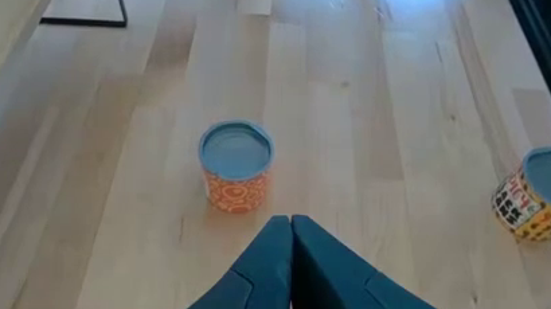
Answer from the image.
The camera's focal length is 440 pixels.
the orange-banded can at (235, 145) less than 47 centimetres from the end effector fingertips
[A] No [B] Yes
B

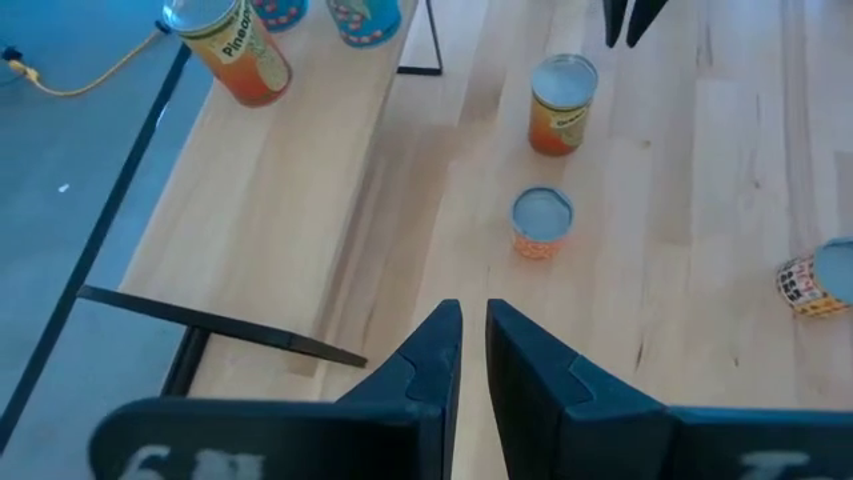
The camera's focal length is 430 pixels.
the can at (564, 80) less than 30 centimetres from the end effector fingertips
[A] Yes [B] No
B

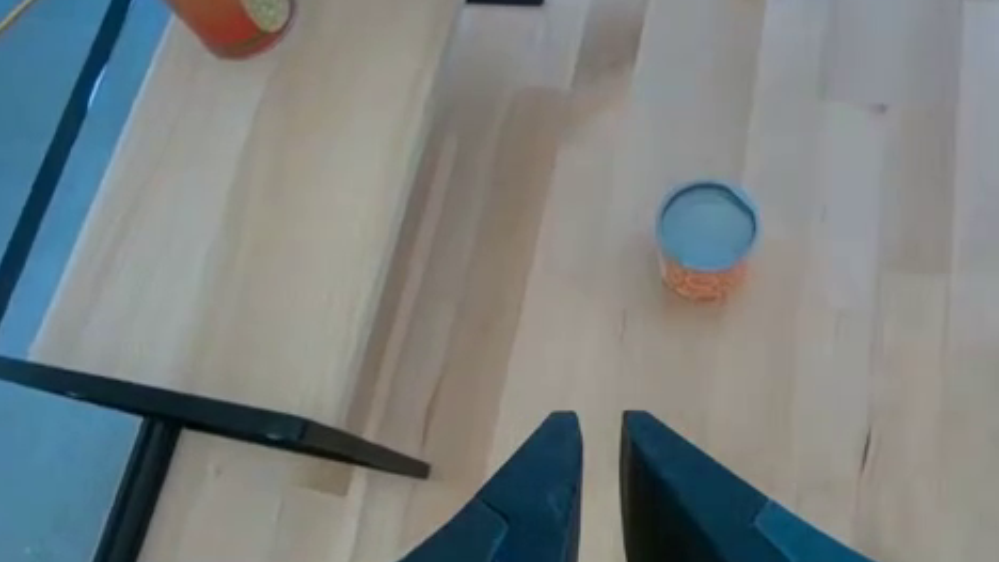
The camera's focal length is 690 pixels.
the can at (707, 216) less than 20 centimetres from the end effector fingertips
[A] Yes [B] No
B

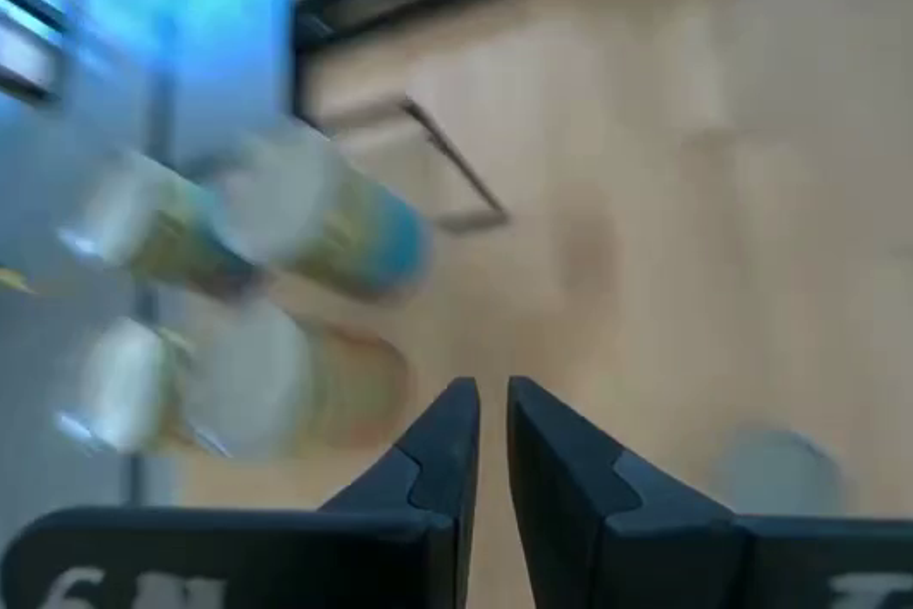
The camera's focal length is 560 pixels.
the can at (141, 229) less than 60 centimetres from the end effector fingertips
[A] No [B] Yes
B

